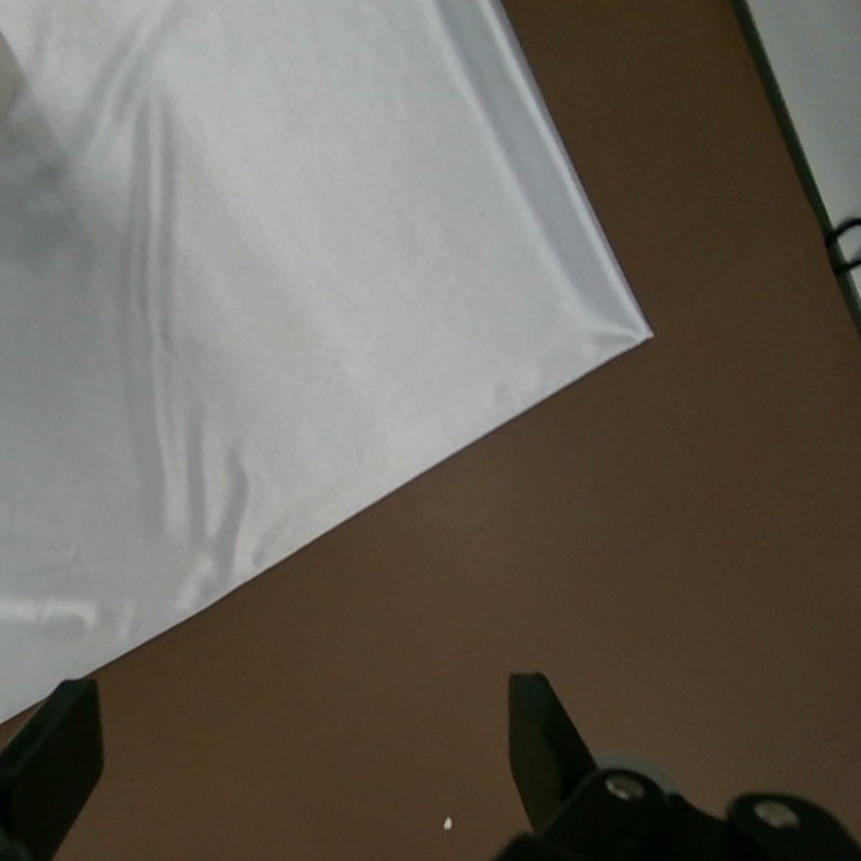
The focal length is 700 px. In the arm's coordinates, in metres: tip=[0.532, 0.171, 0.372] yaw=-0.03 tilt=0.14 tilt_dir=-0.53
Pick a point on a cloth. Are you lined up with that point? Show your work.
Cloth: at (282, 250)
Where the gripper would land: (271, 423)
Gap right in the image ≈ 0.012 m
Gap up in the image ≈ 0.127 m
Image right, in the arm's axes = (cos(yaw), sin(yaw)) = (cos(-0.03), sin(-0.03)) = (1.000, -0.030)
Image up, in the arm's axes = (-sin(yaw), cos(yaw)) = (0.030, 1.000)
Move = gap right * image right + gap up * image up = 0.012 * (1.000, -0.030) + 0.127 * (0.030, 1.000) = (0.016, 0.127) m
Goal = tip + move = (0.532, 0.171) + (0.016, 0.127) = (0.548, 0.298) m
Length of the move = sqrt(0.016^2 + 0.127^2) = 0.128 m
Lined up (within 0.02 m)? 0.128 >= 0.02, so no
